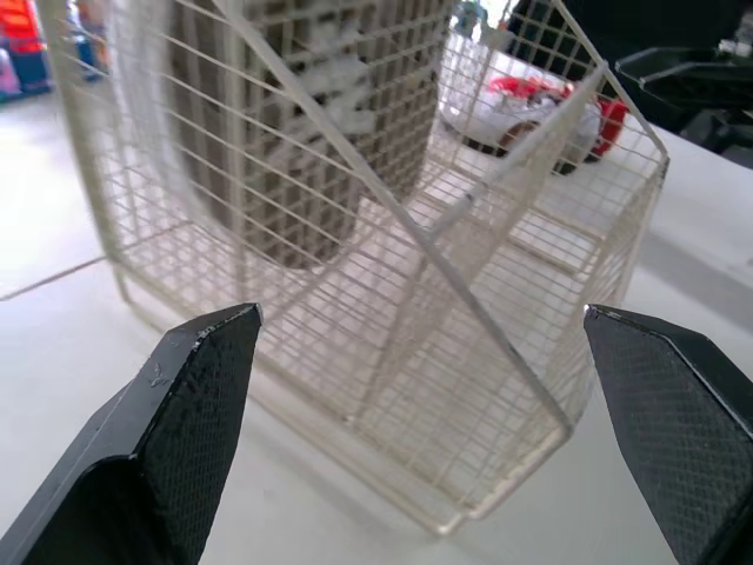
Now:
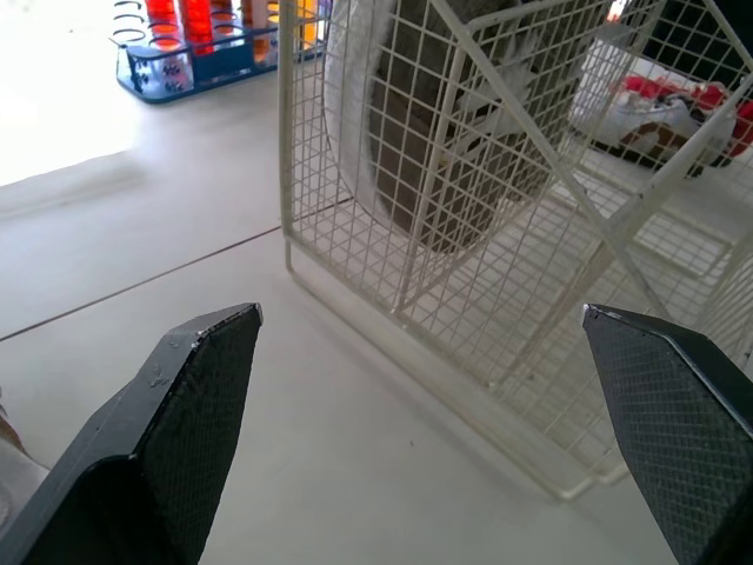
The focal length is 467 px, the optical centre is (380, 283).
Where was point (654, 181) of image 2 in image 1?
[481, 186]
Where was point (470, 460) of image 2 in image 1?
[324, 511]
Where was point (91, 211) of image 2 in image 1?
out of view
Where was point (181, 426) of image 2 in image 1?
on the gripper
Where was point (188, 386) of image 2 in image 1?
on the gripper
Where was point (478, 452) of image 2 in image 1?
[334, 499]
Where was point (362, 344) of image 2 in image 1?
hidden
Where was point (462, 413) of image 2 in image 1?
[318, 454]
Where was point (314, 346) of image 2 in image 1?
hidden
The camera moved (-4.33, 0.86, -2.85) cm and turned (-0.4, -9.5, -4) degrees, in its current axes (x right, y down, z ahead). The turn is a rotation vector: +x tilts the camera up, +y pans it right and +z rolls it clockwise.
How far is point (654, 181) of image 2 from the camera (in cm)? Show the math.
Same point in image 1: (481, 186)
Lens distortion: small
With the camera's turn undone = (481, 186) rotated by (0.4, 9.5, 4) degrees = (573, 188)
Shift in x = 573 - 654 = -81 px
Pixels from centre = 573 - 380 = 193 px
Depth = (focal length · move right - pixels from centre · move ahead) / shift = (467 · (-4.33) - 193 · (-2.85)) / (-81) = (-2022.11 - (-550.05)) / (-81) = -1472.06 / (-81) = 18.2 cm
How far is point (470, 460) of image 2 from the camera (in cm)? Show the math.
Same point in image 1: (324, 511)
Lens distortion: small
With the camera's turn undone = (324, 511) rotated by (0.4, 9.5, 4) degrees = (386, 503)
Shift in x = 386 - 470 = -84 px
Pixels from centre = 386 - 380 = 6 px
Depth = (focal length · move right - pixels from centre · move ahead) / shift = (467 · (-4.33) - 6 · (-2.85)) / (-84) = (-2022.11 - (-17.1)) / (-84) = -2005.01 / (-84) = 23.9 cm
